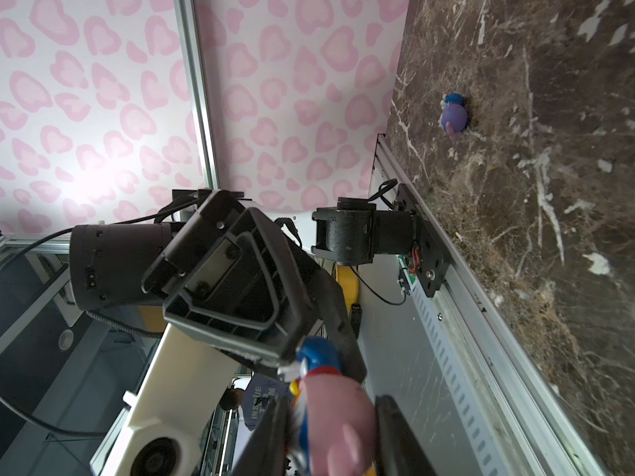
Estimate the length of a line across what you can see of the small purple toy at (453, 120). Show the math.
True size ~ 5.1 cm
Edge pixels: (453, 140), (455, 92)
Size in pixels = sqrt((455 - 453)**2 + (140 - 92)**2) = 48 px
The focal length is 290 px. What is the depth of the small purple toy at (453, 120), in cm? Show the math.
Depth = focal length * true size / size in pixels = 290 * 5.1 / 48 = 30.8 cm
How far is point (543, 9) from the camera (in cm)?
22.6
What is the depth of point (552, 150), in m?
0.22
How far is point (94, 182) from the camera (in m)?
0.70
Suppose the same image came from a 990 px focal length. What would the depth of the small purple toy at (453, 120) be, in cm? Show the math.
Depth = focal length * true size / size in pixels = 990 * 5.1 / 48 = 105.2 cm
